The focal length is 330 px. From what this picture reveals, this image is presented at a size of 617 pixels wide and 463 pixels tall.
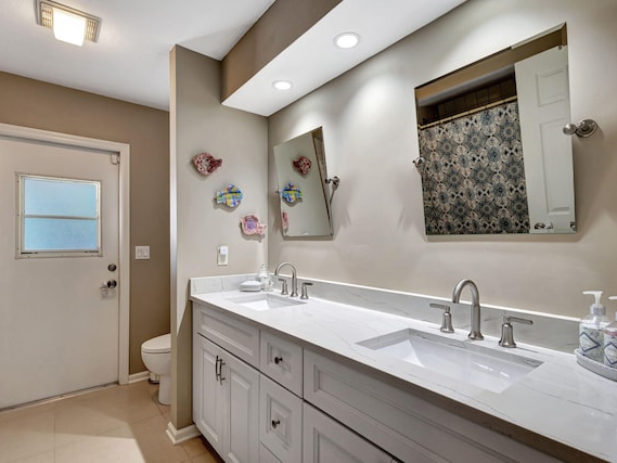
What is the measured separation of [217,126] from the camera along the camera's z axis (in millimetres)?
2300

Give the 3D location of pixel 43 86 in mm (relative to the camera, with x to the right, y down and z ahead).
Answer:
(-2000, -1098, 2517)

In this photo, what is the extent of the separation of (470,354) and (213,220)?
168cm

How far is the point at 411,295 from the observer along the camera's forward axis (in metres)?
1.51

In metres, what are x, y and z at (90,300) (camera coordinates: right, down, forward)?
(-1.77, 0.56, 2.70)

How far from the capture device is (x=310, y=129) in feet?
7.18

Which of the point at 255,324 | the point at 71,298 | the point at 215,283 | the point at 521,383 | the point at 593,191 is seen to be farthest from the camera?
the point at 71,298

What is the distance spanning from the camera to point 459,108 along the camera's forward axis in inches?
54.3

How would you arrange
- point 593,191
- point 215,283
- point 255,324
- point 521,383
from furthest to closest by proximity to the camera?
point 215,283 → point 255,324 → point 593,191 → point 521,383

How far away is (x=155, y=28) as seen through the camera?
1.92m

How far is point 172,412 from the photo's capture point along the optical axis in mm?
2117

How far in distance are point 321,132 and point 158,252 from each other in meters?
1.88

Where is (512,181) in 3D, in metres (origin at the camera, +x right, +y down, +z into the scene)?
(0.74, -0.18, 1.23)

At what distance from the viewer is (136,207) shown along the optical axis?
9.47ft

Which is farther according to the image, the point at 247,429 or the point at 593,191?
the point at 247,429

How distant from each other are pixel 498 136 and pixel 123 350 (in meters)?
3.08

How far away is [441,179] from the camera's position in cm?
144

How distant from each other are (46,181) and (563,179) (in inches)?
126

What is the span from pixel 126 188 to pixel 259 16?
1810 mm

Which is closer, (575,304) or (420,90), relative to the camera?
(575,304)

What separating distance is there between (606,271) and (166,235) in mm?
2990

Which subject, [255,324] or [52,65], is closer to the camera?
[255,324]

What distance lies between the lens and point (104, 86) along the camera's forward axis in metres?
2.60
